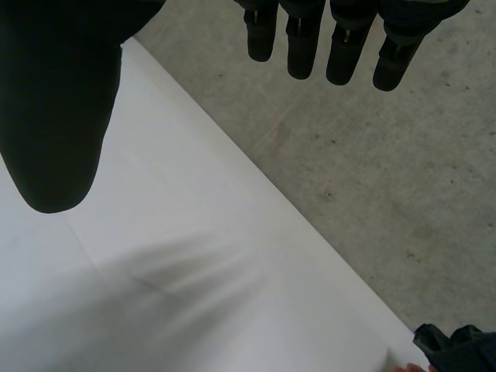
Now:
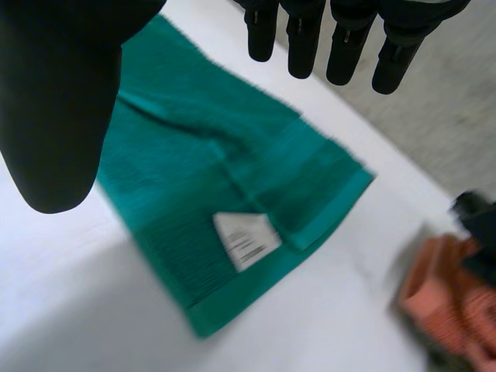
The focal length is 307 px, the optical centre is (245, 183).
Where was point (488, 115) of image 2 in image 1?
[430, 253]
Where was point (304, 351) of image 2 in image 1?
out of view
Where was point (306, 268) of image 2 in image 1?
out of view
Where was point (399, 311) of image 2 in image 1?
out of view
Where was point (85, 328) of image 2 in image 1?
out of view
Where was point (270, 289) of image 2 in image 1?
out of view
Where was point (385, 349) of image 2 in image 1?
out of view
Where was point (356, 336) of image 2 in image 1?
out of view
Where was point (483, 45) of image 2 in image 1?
[421, 197]
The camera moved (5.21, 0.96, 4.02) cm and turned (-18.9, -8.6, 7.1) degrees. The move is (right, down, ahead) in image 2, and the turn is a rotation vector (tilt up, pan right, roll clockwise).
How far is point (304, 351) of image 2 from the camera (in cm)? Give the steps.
Same point in image 1: out of view, so can't triangulate
Depth ≈ 19.8 cm
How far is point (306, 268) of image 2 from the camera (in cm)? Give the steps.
Same point in image 1: out of view, so can't triangulate
Depth ≈ 24.7 cm
